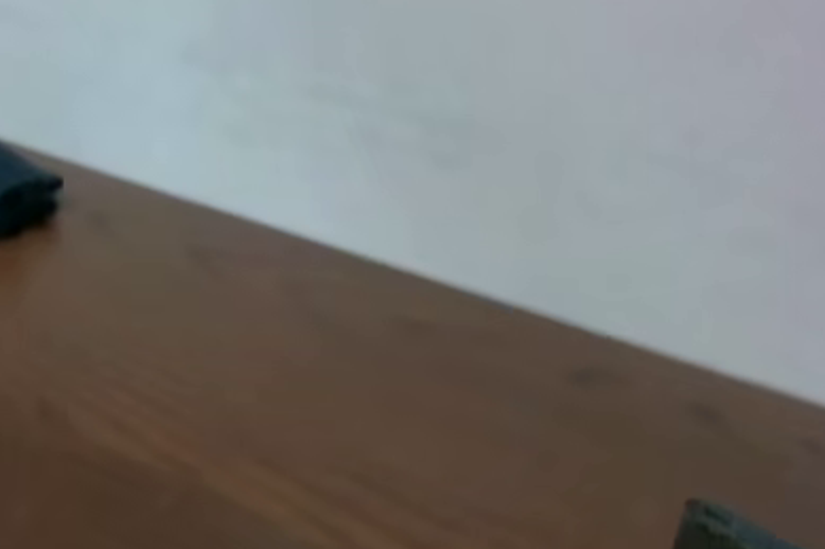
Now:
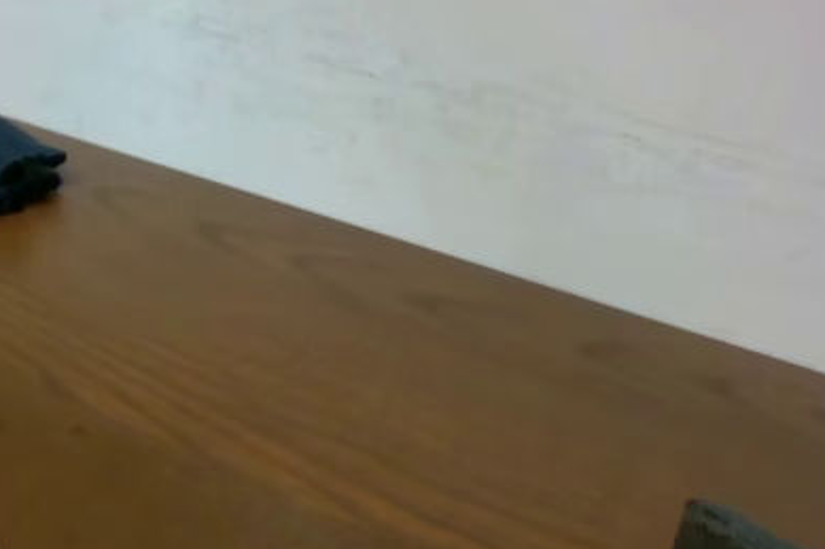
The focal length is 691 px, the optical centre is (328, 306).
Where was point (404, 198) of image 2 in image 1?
[396, 225]
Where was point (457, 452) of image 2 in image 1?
[447, 480]
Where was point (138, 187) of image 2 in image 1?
[134, 212]
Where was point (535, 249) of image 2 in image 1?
[525, 276]
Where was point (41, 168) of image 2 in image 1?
[38, 193]
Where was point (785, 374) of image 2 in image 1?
[771, 401]
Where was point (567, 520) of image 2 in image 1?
out of view
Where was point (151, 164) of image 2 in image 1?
[147, 189]
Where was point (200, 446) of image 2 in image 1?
[193, 474]
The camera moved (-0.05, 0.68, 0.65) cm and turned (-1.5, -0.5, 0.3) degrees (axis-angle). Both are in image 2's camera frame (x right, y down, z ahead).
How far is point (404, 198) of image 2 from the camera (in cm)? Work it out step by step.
Same point in image 1: (396, 225)
Lens distortion: small
With the camera's turn undone = (396, 225) rotated by (1.5, 0.5, -0.3) degrees = (402, 206)
Disparity in y = 206 − 198 = 8 px, too small to triangulate
Depth by eye ≈ 61.9 cm
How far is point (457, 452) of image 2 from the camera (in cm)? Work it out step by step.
Same point in image 1: (447, 480)
Lens distortion: small
With the camera's turn undone = (447, 480) rotated by (1.5, 0.5, -0.3) degrees = (453, 461)
Disparity in y = 461 − 452 = 9 px, too small to triangulate
Depth by eye ≈ 38.9 cm
